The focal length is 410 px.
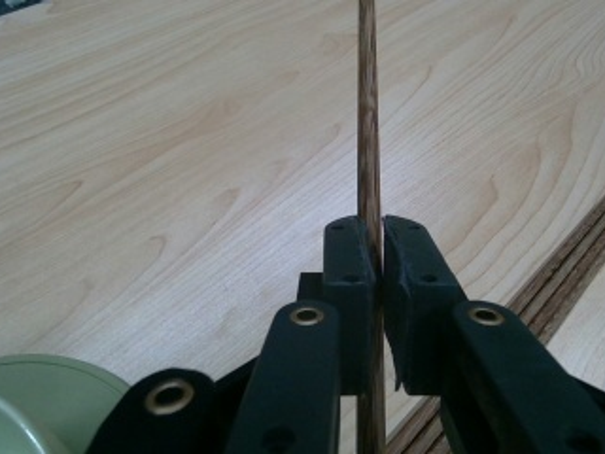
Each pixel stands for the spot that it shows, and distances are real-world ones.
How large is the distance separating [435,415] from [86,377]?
0.530ft

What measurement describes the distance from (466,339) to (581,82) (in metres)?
0.337

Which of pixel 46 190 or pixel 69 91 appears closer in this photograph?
pixel 46 190

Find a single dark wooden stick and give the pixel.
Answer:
(365, 114)

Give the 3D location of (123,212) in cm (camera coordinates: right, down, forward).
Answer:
(-10.1, -0.8, 24.1)

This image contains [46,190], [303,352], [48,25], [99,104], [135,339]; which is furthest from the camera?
[48,25]

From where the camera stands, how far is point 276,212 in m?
0.243

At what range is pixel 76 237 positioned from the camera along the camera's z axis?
0.233 meters

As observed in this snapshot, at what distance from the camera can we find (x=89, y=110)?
10.96 inches

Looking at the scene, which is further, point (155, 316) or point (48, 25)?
point (48, 25)

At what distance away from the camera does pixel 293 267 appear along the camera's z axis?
226 millimetres

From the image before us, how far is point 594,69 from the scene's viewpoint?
315 millimetres

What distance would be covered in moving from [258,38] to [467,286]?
23.9 cm

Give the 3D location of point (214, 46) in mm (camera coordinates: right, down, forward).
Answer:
(-66, -136, 314)

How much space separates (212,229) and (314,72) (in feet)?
0.477

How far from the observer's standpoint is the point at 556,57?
12.62 inches

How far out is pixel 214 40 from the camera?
1.039 ft

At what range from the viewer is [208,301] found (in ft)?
0.710
